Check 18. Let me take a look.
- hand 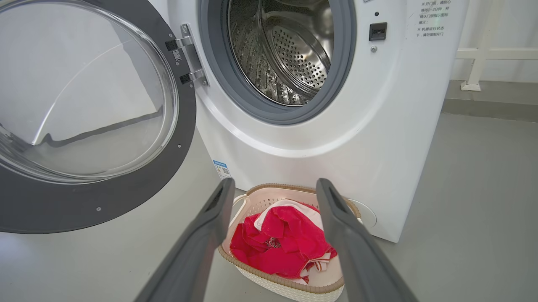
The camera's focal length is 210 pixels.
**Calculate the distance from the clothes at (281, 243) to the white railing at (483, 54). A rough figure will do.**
Straight line: 116 cm.

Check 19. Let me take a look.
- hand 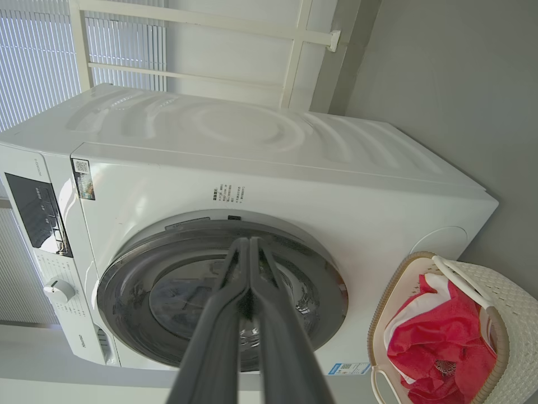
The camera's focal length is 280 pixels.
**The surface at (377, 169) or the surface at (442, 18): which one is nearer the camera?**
The surface at (377, 169).

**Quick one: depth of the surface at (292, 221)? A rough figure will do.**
That's 46 cm.

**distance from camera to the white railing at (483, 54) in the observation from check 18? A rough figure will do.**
Somewhere near 84 cm.

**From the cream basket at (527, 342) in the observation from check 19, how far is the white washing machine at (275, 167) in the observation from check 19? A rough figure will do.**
Straight line: 39 cm.

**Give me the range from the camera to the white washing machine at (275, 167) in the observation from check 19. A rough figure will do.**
Estimated at 45 cm.

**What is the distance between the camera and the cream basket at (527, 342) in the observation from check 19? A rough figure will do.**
It's roughly 34 cm from the lens.

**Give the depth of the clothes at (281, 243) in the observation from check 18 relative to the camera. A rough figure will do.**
Roughly 45 cm.

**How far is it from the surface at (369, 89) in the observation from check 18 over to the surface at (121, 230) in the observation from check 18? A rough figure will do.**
They're about 87 cm apart.

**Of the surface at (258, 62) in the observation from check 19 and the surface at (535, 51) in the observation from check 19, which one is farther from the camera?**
The surface at (258, 62) in the observation from check 19 sits farther back.

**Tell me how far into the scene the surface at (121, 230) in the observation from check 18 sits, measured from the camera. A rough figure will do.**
I'd say 72 cm.

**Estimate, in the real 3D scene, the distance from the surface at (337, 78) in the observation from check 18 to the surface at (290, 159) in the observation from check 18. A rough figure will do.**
Just about 22 cm.

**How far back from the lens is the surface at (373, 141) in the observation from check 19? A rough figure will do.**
It's 66 cm away.

